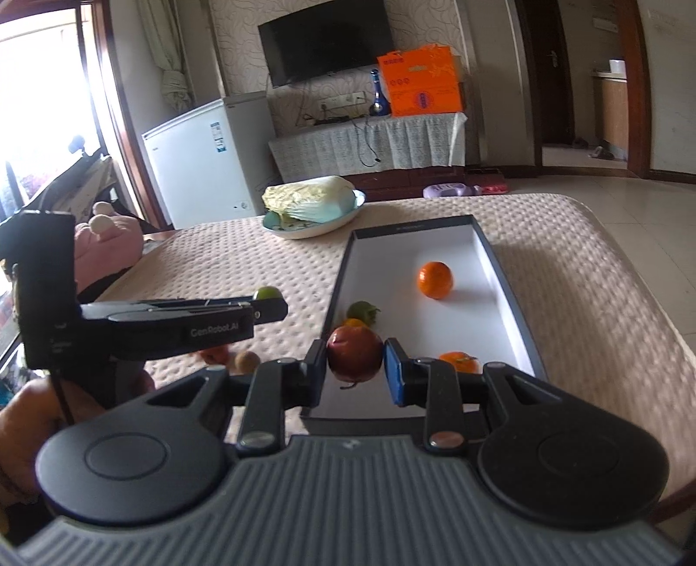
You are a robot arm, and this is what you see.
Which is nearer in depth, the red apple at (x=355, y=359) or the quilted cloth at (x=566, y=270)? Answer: The red apple.
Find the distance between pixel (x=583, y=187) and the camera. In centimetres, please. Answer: 173.5 centimetres.
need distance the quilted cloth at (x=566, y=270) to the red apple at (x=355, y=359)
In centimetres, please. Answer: 34.0 centimetres.
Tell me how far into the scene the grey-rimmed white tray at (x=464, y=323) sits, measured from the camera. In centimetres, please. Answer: 30.8 centimetres.
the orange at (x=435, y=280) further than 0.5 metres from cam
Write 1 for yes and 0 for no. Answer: 0
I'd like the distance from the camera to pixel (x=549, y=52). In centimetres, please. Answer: 227.7 centimetres.
